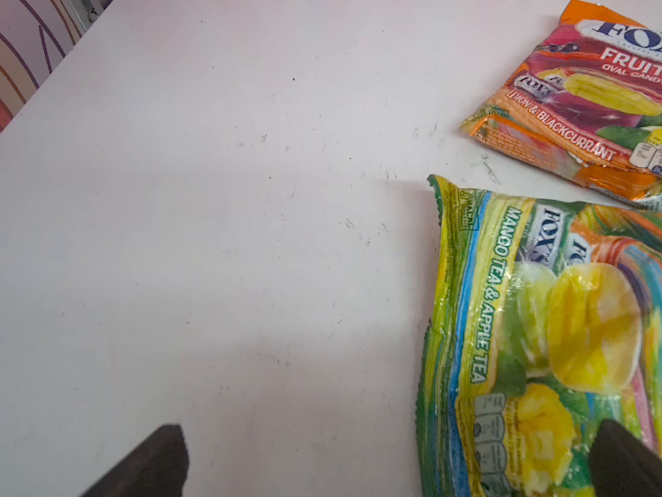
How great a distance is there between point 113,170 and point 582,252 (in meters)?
0.254

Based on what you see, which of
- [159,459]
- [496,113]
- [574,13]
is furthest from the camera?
[574,13]

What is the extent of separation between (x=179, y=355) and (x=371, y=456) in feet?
0.295

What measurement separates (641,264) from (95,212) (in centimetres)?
26.3

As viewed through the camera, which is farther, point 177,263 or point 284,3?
point 284,3

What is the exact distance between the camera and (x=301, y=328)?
185 millimetres

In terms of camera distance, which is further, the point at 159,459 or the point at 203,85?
the point at 203,85

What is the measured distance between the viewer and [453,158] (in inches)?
9.08

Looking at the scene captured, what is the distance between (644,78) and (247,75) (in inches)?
10.13

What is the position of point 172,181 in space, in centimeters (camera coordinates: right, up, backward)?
(-8.9, 3.7, -24.4)

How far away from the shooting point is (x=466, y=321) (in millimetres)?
155

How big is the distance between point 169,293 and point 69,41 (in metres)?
0.344

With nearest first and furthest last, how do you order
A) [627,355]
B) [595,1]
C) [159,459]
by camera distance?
[159,459] < [627,355] < [595,1]

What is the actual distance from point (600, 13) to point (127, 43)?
14.17 inches

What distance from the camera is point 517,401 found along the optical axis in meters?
0.132

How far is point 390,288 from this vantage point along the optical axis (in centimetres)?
19.0

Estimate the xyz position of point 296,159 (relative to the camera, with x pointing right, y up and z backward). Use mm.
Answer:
(-19, 50, -243)

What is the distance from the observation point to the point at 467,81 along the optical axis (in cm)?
26.9

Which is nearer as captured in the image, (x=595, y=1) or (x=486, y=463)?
(x=486, y=463)

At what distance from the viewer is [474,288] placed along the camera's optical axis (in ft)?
0.516

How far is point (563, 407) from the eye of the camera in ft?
0.406

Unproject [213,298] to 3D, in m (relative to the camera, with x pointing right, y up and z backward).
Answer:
(-0.053, -0.021, -0.199)

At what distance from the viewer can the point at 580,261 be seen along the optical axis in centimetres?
14.8
